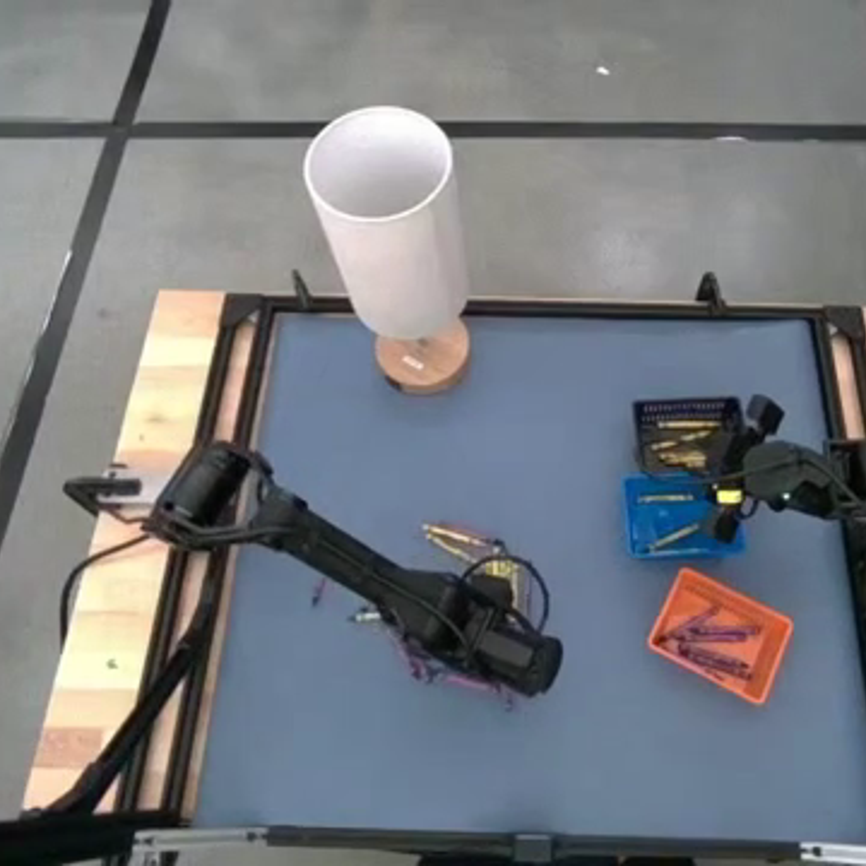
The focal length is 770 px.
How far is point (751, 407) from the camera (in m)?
0.915
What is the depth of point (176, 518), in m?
0.685
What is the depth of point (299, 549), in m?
0.683
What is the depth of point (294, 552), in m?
0.681
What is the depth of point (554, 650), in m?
0.880
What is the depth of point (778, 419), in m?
0.923
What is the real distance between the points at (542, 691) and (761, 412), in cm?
41.2
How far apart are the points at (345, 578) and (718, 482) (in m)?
0.416
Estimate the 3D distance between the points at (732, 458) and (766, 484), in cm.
7.7
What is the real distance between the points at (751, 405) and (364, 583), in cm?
49.8
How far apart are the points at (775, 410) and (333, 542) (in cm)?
53.6
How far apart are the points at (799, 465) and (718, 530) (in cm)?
15.8
